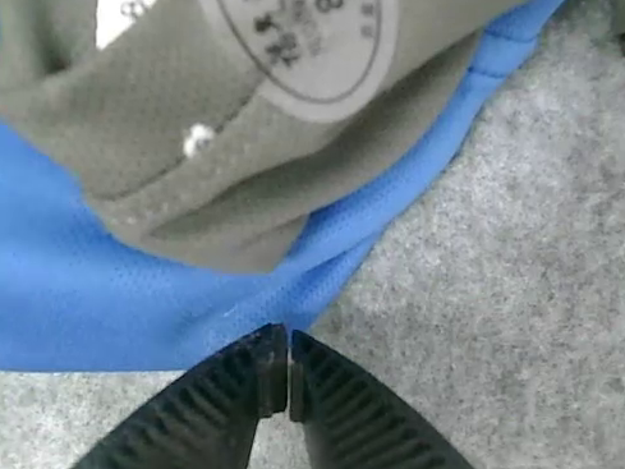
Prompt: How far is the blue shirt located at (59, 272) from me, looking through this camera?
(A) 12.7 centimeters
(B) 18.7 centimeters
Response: A

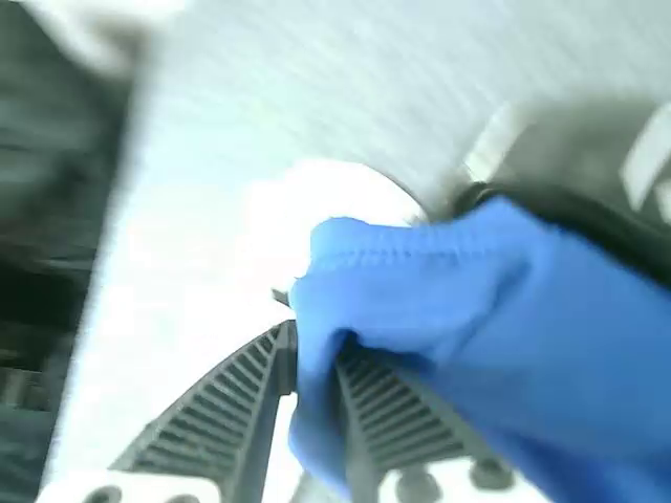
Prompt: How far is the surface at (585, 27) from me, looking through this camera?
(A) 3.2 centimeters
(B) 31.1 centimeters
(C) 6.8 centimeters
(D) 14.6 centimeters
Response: B

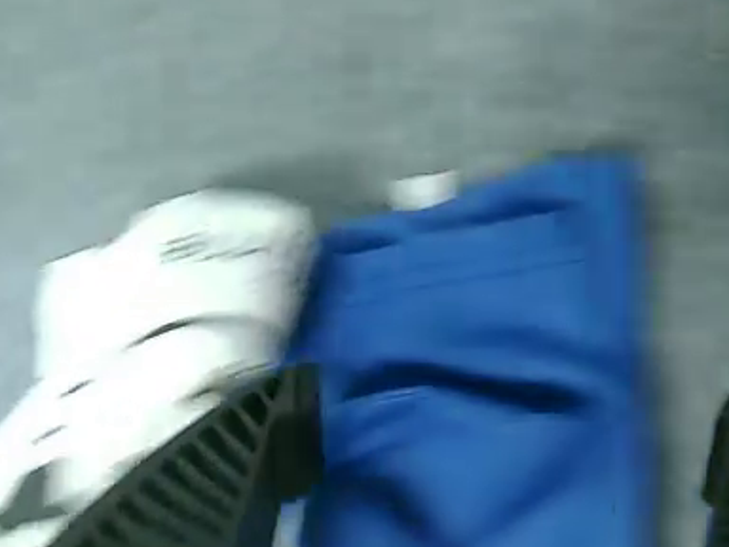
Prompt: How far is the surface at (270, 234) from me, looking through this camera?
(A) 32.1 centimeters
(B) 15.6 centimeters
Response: A

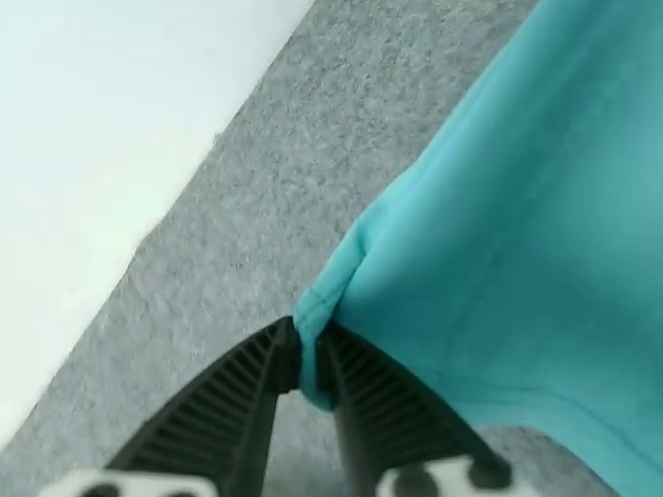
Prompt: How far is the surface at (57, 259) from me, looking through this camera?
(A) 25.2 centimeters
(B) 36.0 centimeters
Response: B

